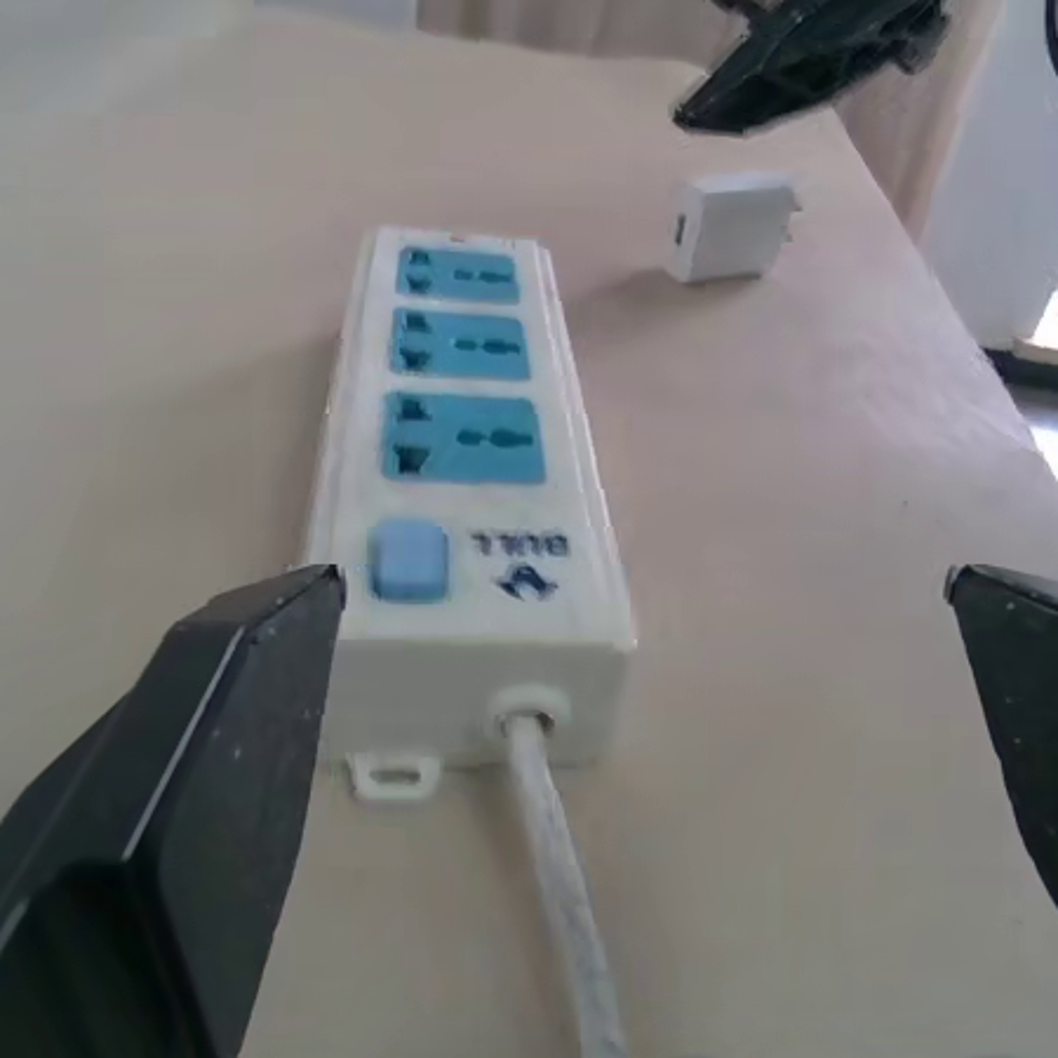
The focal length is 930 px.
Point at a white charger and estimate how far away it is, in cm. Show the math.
Position in the image: (737, 222)
Edges: (733, 175), (733, 276)
Span in the image = 276 - 175 = 101 px
Real span: about 3.7 cm
Distance from the camera = focal length * real span / span in the image = 930 * 3.7 / 101 = 34.1 cm
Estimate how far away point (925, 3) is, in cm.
21.5
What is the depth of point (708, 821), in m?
0.165
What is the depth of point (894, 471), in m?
0.261
